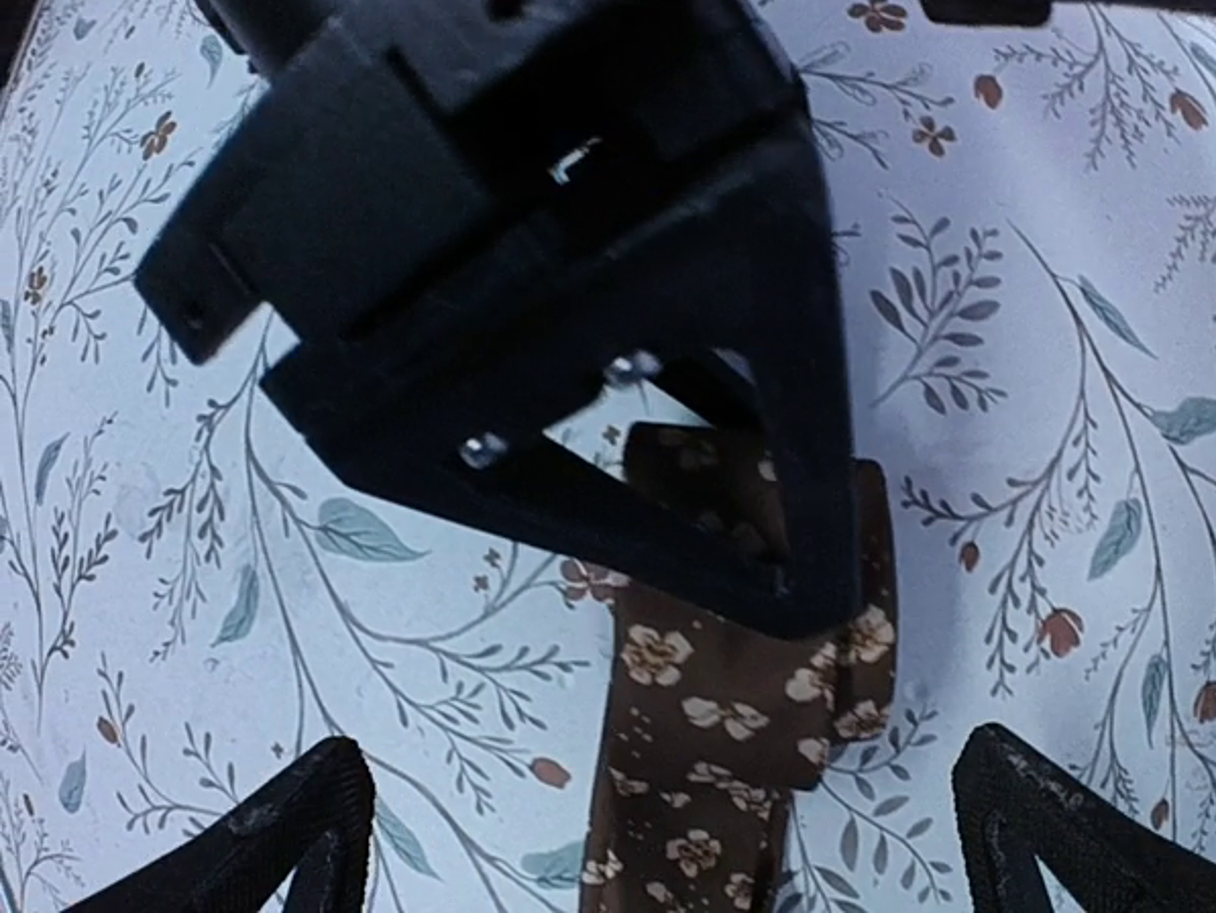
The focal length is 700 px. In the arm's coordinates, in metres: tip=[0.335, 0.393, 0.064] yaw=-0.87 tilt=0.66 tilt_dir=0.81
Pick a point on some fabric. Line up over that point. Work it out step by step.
Fabric: pixel (726, 718)
Where the gripper would land: (671, 749)
Offset right in the picture ≈ 0.010 m
Offset up in the picture ≈ 0.005 m
Picture right, in the arm's axes = (cos(yaw), sin(yaw)) = (cos(-0.87), sin(-0.87)) = (0.645, -0.764)
Picture up, in the arm's axes = (-sin(yaw), cos(yaw)) = (0.764, 0.645)
Move = offset right × picture right + offset up × picture up = 0.010 × (0.645, -0.764) + 0.005 × (0.764, 0.645) = (0.010, -0.004) m
Goal = tip + move = (0.335, 0.393) + (0.010, -0.004) = (0.345, 0.389) m
Length of the move = √(0.010² + (-0.004)²) = 0.011 m
Already lined up (within 0.02 m)? 0.011 < 0.02, so yes
